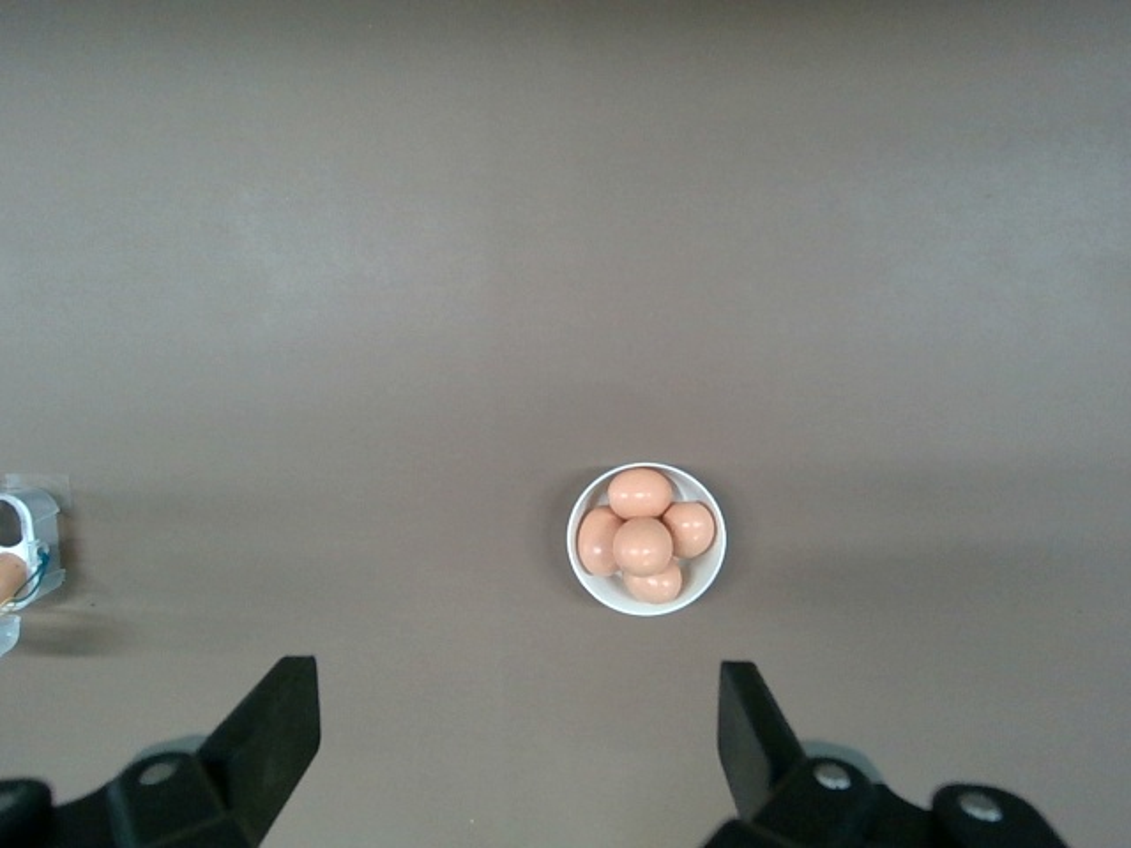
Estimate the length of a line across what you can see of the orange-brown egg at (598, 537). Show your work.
Real size ≈ 5.2 cm
Edge pixels: (593, 573), (603, 506)
Apparent size = sqrt((603 - 593)^2 + (573 - 506)^2) = 68 px
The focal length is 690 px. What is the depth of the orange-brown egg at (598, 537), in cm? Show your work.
Depth = focal length * real size / apparent size = 690 * 5.2 / 68 = 52.8 cm
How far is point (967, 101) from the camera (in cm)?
49.8
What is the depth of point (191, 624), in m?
0.602
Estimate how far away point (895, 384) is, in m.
0.533
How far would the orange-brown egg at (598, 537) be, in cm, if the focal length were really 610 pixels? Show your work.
Depth = focal length * real size / apparent size = 610 * 5.2 / 68 = 46.6 cm
